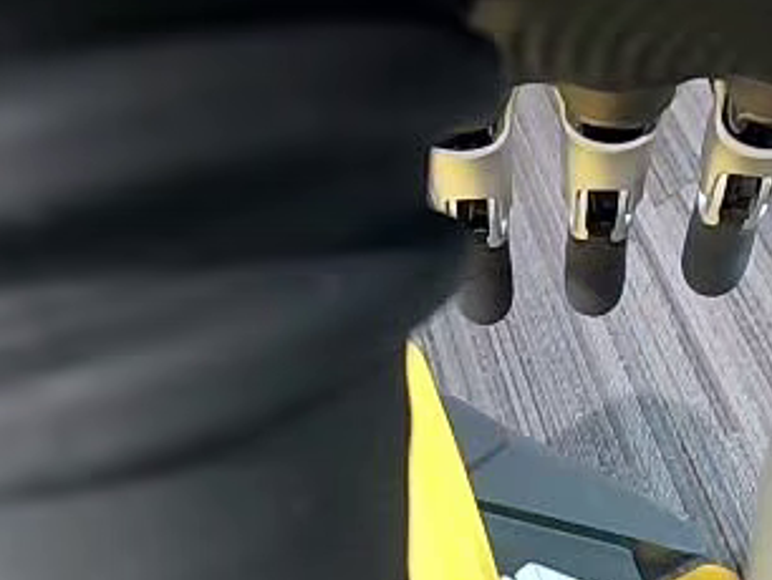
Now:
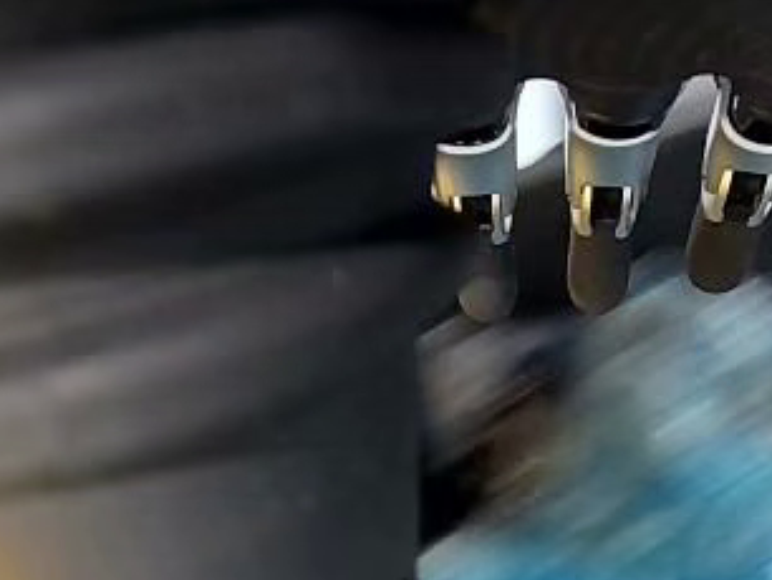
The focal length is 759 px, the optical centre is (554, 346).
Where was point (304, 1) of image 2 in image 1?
on the gripper
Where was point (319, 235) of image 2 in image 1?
on the gripper
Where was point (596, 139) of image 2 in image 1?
on the gripper
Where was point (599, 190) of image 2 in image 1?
on the gripper
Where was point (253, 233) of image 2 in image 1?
on the gripper
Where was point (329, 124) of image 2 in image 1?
on the gripper
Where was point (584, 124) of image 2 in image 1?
on the gripper
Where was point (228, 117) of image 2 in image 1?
on the gripper
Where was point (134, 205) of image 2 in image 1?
on the gripper
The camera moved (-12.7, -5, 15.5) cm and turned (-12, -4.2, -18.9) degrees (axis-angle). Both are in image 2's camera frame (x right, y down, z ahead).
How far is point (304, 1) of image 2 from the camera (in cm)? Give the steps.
Same point in image 1: it moves with the camera, so can't triangulate
Depth by eye ≈ 4.6 cm
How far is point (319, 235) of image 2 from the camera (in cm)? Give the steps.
Same point in image 1: it moves with the camera, so can't triangulate
Depth by eye ≈ 5.4 cm
